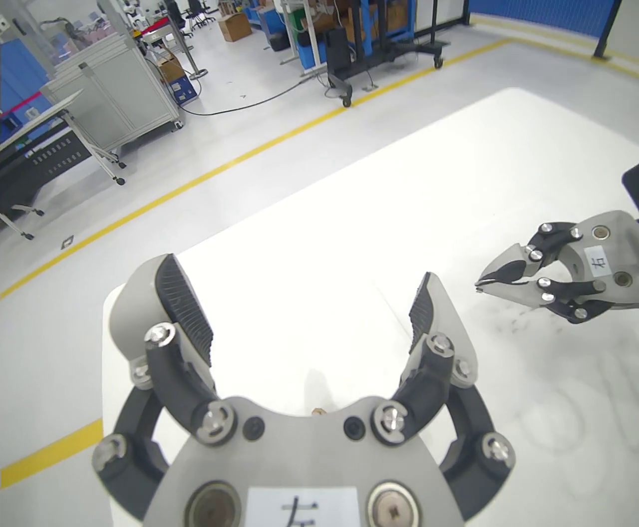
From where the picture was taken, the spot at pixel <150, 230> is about 6 ft away.
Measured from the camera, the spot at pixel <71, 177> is 9 ft away.
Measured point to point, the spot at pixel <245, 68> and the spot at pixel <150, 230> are 11 ft apart.
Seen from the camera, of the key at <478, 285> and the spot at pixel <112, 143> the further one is the spot at pixel <112, 143>.
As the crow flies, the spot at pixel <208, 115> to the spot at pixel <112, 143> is 4 ft.
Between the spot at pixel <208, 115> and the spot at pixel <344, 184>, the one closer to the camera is the spot at pixel <344, 184>.
